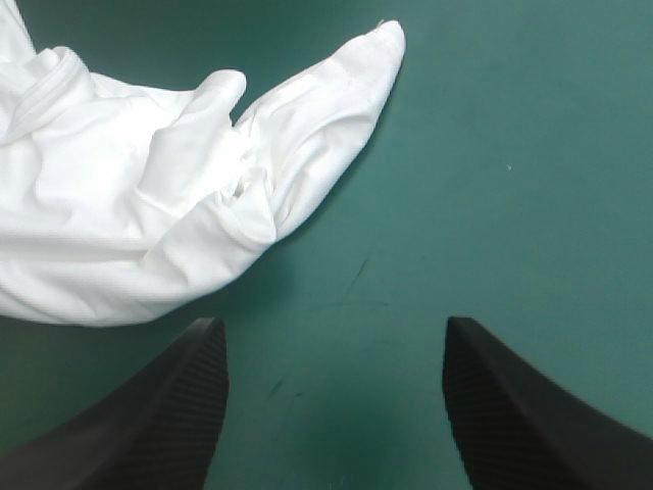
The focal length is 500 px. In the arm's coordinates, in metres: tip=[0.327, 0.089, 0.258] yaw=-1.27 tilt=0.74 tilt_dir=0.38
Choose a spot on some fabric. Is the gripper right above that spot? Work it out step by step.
Fabric: at (141, 201)
Where the gripper would land: (344, 392)
Error right in the picture ≈ -0.112 m
Error up in the picture ≈ 0.095 m
Picture right, in the arm's axes = (cos(yaw), sin(yaw)) = (cos(-1.27), sin(-1.27)) = (0.296, -0.955)
Picture up, in the arm's axes = (-sin(yaw), cos(yaw)) = (0.955, 0.296)
Move = error right × picture right + error up × picture up = -0.112 × (0.296, -0.955) + 0.095 × (0.955, 0.296) = (0.058, 0.135) m
Goal = tip + move = (0.327, 0.089) + (0.058, 0.135) = (0.385, 0.224) m
Length of the move = √(0.058² + 0.135²) = 0.147 m
Lined up (within 0.02 m)? 0.147 ≥ 0.02, so no
